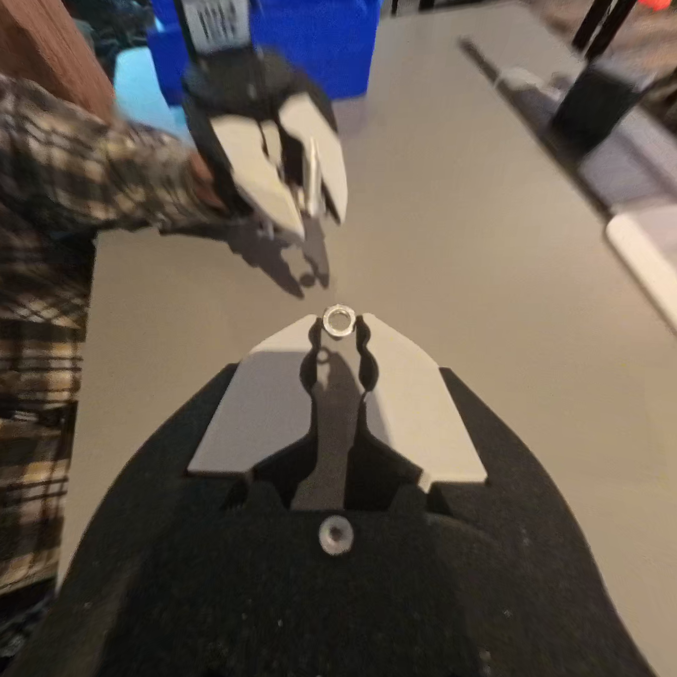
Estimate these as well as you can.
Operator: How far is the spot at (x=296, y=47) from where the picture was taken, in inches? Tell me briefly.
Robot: The spot at (x=296, y=47) is at a depth of 14.0 in.
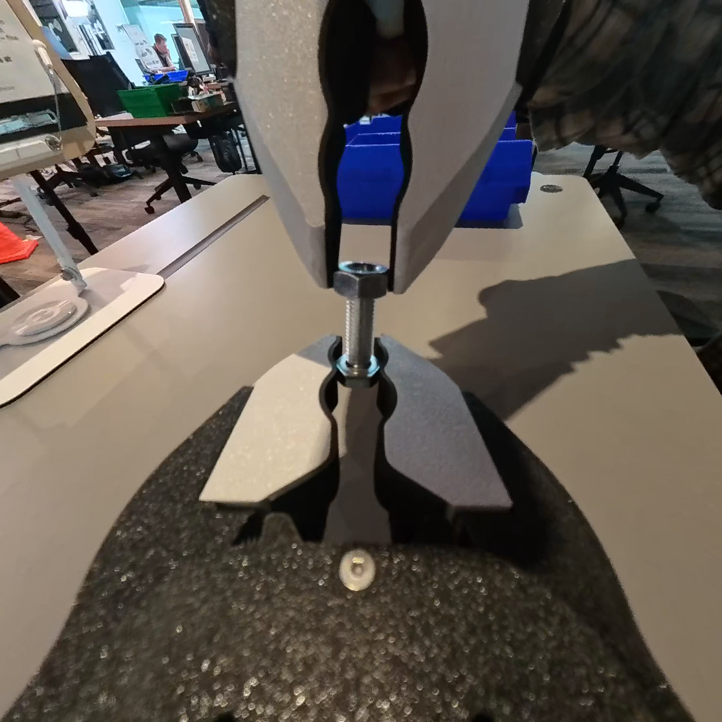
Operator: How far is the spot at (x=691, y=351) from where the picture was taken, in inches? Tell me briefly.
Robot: The spot at (x=691, y=351) is at a depth of 10.1 in.
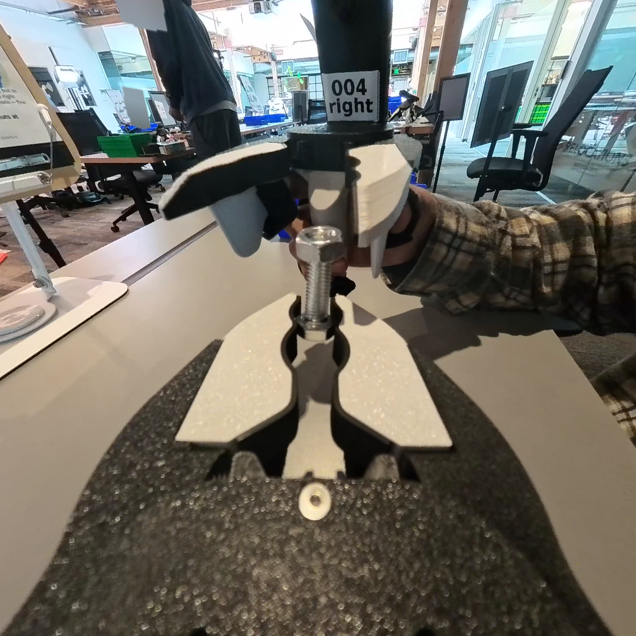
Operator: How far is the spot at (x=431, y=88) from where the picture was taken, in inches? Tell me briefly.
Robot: The spot at (x=431, y=88) is at a depth of 188.8 in.
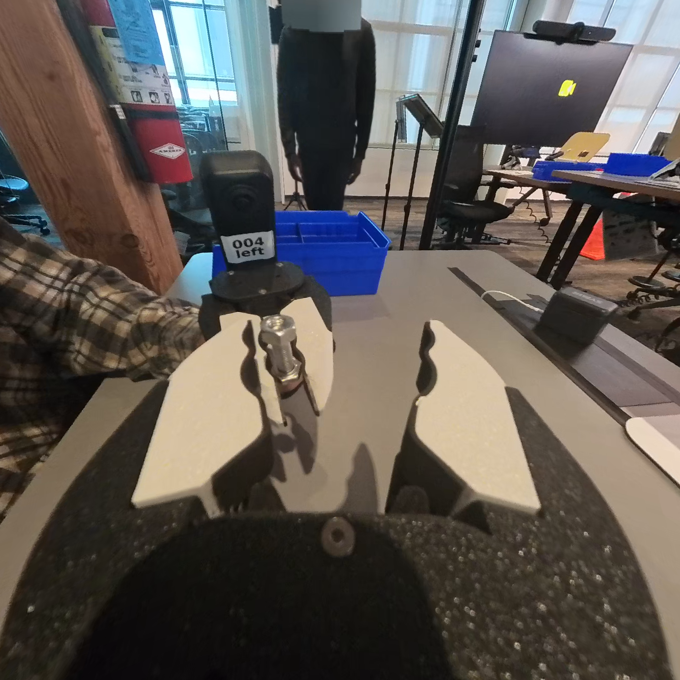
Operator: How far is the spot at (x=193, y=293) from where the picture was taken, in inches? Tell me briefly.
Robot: The spot at (x=193, y=293) is at a depth of 20.2 in.
